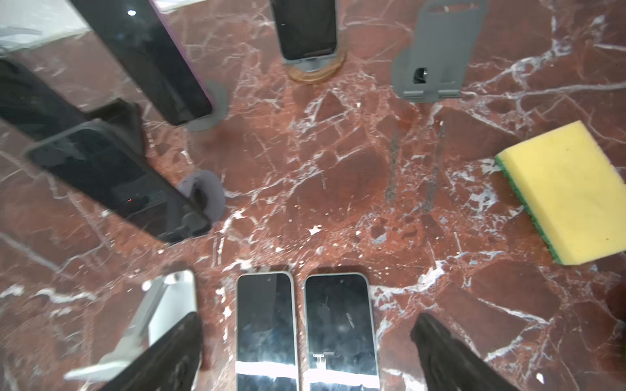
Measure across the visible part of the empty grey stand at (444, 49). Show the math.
Real size ≈ 6.2 cm
Edge pixels: (413, 39), (470, 58)
Size in pixels = √((470 − 413)² + (58 − 39)²) = 60 px
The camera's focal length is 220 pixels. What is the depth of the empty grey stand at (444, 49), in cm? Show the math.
Distance = focal length × real size / size in pixels = 220 × 6.2 / 60 = 22.7 cm
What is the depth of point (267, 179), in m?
0.30
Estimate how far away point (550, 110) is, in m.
0.24
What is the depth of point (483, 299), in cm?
22.2
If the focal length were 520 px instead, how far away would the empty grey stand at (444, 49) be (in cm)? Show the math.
Distance = focal length × real size / size in pixels = 520 × 6.2 / 60 = 53.7 cm
